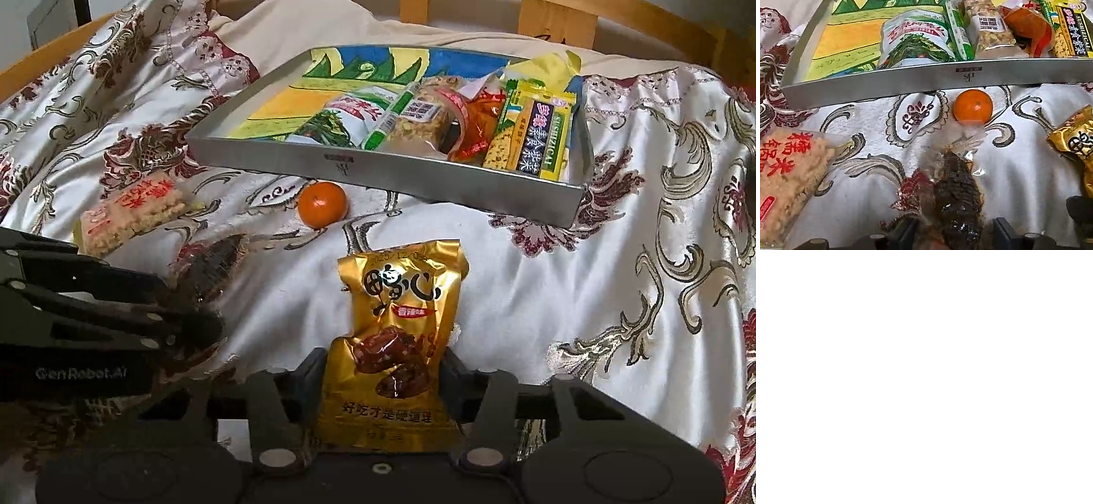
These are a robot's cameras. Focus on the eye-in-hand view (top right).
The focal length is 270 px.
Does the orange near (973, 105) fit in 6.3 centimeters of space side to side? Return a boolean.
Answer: True
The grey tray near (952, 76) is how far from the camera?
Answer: 24.3 centimeters.
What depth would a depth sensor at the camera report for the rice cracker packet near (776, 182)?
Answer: 16.3 centimeters.
